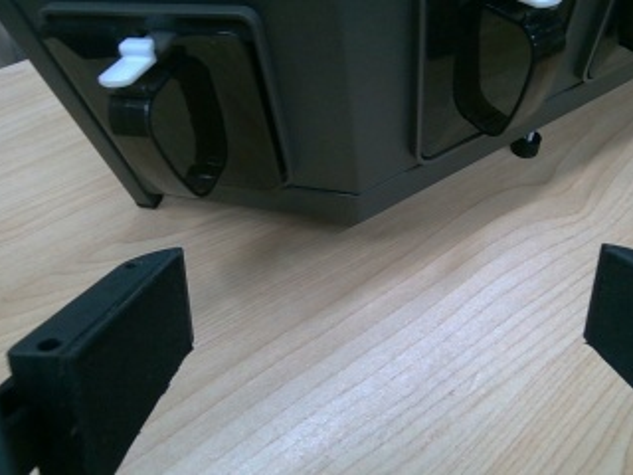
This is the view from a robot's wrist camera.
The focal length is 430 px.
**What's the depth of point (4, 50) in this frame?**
124.1 centimetres

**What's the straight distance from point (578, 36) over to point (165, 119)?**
21.4 centimetres

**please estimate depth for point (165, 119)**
15.3 centimetres

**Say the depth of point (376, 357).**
19.6 centimetres

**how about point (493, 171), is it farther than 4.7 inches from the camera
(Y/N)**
Y

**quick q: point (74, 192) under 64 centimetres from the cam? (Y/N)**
Y

